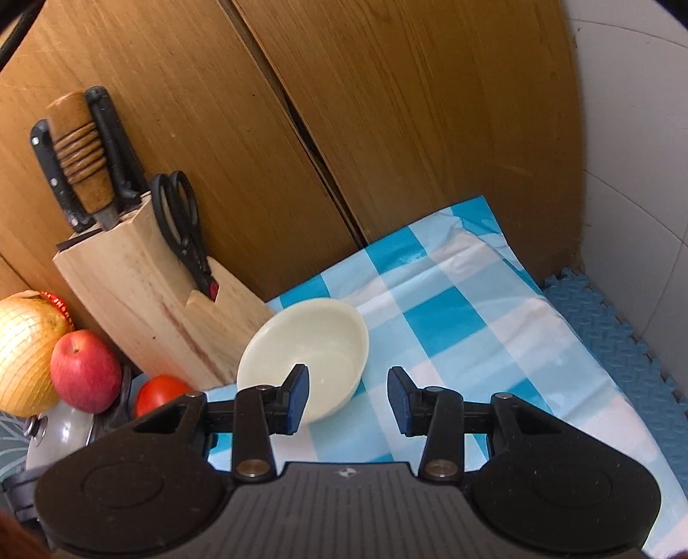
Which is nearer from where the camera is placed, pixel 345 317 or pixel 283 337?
pixel 345 317

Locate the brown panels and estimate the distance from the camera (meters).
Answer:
[387,108], 0.259 meters

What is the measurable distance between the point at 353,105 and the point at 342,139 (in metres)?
0.034

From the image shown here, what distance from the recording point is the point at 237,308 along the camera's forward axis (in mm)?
287

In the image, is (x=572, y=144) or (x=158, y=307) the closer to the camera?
(x=158, y=307)

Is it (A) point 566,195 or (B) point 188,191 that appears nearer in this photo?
(B) point 188,191

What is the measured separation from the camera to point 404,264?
0.321m

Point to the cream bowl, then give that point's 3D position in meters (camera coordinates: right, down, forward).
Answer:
[318, 340], at (-0.024, 0.035, 0.269)

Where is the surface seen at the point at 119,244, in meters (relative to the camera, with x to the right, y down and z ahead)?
(-0.162, -0.039, 0.184)

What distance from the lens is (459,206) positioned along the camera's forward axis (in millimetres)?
343

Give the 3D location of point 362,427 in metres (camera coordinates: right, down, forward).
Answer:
(0.011, 0.095, 0.225)

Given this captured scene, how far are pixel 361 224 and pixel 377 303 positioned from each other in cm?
9.0

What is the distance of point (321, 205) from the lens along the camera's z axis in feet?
1.037

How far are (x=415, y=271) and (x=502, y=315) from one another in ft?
0.332

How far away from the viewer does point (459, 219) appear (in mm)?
332

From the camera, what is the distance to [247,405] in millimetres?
84

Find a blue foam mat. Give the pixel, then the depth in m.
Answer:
(611, 340), 0.419 m

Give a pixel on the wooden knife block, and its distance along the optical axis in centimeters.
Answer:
[146,297], 22.0 centimeters

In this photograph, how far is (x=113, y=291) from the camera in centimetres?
21.2

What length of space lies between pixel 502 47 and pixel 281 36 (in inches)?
8.91

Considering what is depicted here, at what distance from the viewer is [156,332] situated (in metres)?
0.249
